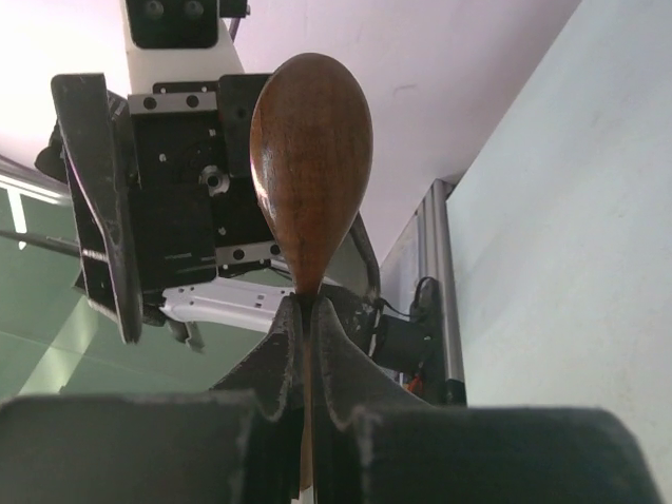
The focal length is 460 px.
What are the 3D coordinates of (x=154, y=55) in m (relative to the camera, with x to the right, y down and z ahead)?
(-0.091, -0.099, 0.223)

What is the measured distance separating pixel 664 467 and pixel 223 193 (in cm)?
27.2

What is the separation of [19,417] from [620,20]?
0.519m

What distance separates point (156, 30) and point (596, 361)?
0.332 meters

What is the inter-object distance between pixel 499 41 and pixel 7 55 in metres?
0.743

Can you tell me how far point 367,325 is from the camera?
0.519 m

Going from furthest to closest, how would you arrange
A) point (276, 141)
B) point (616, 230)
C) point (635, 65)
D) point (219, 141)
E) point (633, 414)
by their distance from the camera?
point (635, 65) → point (616, 230) → point (633, 414) → point (219, 141) → point (276, 141)

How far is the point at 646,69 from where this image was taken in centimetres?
36.1

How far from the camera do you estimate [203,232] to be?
220mm

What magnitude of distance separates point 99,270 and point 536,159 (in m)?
0.429

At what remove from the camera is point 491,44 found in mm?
603

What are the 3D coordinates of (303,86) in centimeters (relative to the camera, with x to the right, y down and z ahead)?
(-0.8, -4.1, 11.3)

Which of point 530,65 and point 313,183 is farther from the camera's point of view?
point 530,65

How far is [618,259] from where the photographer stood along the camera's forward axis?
0.324m

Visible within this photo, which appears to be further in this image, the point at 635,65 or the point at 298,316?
the point at 635,65

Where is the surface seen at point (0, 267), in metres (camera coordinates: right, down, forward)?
(-1.135, 0.052, 1.467)

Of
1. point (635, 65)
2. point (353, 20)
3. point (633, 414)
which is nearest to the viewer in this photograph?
point (633, 414)

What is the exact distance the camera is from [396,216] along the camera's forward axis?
0.829m

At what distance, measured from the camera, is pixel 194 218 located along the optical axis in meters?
0.218

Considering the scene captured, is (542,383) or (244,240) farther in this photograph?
(542,383)

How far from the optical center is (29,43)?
675 millimetres

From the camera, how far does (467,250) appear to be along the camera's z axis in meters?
0.560

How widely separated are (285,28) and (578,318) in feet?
1.677
